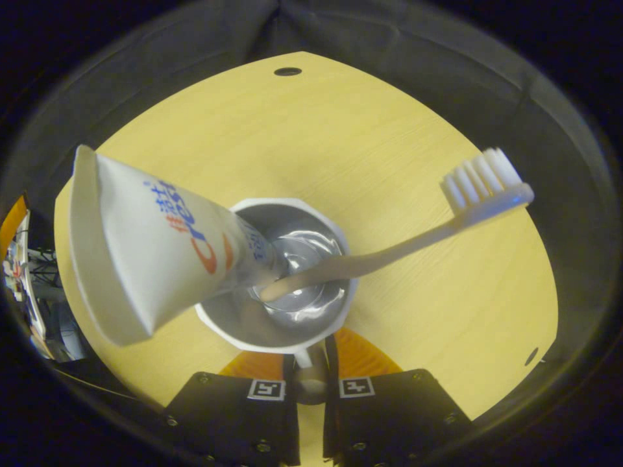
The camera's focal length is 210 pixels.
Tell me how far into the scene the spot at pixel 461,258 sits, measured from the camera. 20.0 cm.
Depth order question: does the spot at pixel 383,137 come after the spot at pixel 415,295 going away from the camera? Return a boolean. True
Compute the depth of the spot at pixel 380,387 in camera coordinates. 5.8 cm.
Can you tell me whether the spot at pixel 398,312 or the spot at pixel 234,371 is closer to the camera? The spot at pixel 234,371.
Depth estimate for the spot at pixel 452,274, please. 19.7 cm.
